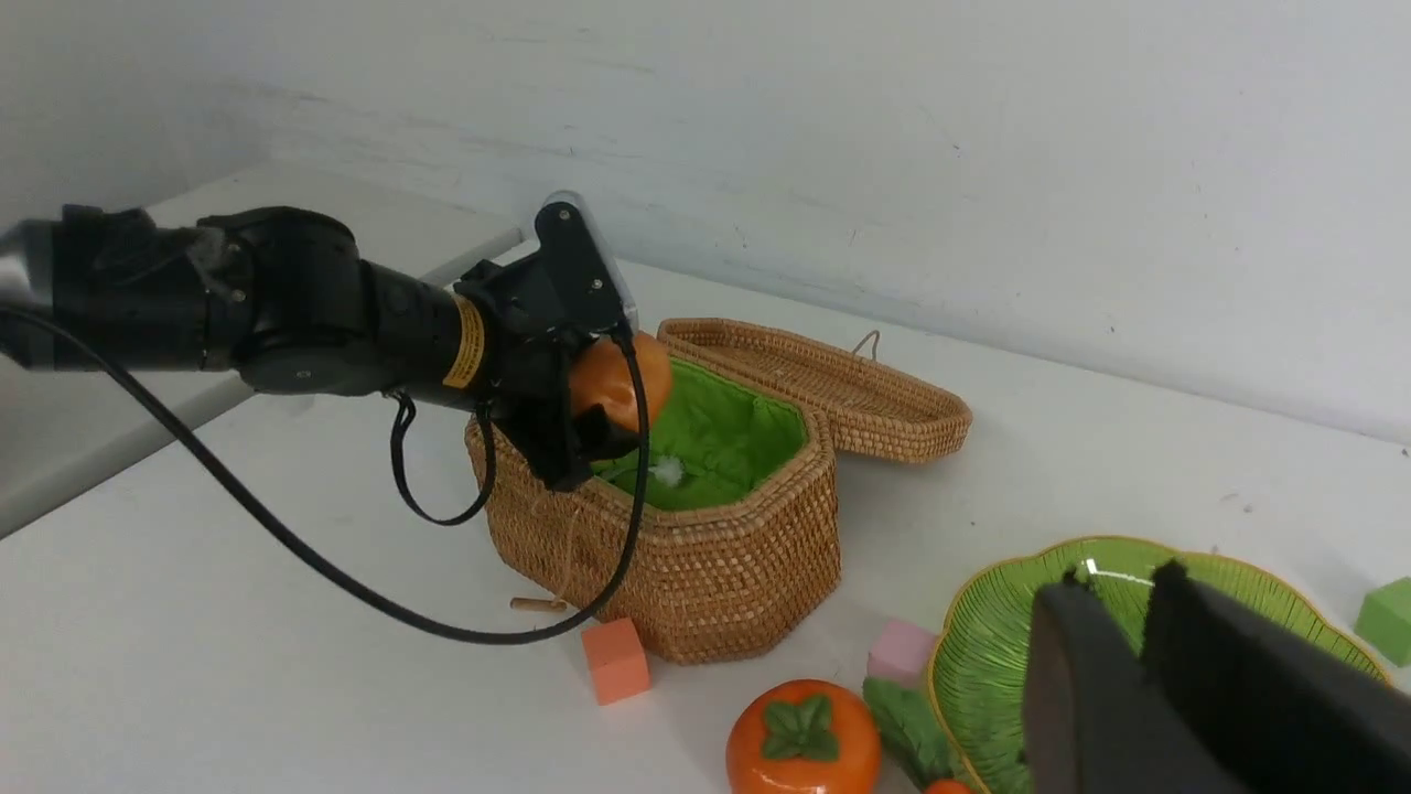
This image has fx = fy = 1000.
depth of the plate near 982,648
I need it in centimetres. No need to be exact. Approximately 63 centimetres
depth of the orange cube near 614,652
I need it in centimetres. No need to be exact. Approximately 64 centimetres
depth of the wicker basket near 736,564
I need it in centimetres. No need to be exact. Approximately 61 centimetres
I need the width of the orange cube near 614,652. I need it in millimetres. Approximately 36 millimetres
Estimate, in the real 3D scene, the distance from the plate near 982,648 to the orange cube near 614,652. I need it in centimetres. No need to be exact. Approximately 23 centimetres
